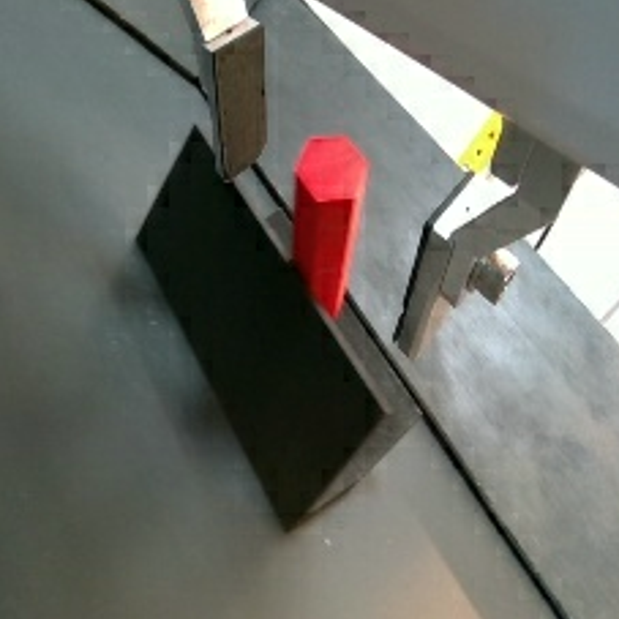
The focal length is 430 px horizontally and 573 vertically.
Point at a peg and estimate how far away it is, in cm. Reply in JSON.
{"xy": [323, 222], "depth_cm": 13.1}
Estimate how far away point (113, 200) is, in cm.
20.0
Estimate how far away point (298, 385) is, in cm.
14.8
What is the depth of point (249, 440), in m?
0.157
